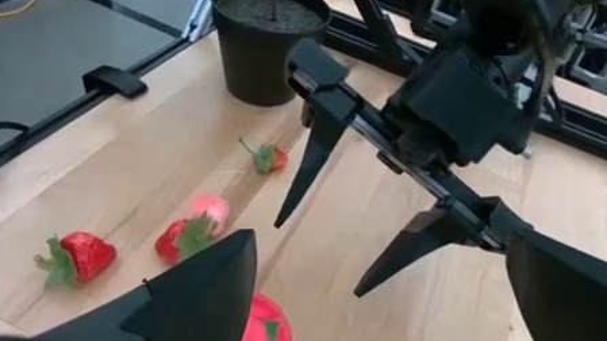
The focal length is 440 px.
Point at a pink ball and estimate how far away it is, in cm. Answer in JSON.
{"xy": [208, 203], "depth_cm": 32.7}
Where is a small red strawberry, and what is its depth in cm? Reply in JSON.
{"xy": [188, 237], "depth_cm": 30.1}
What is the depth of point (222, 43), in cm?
43.0
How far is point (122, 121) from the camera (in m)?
0.408
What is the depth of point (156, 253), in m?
0.318
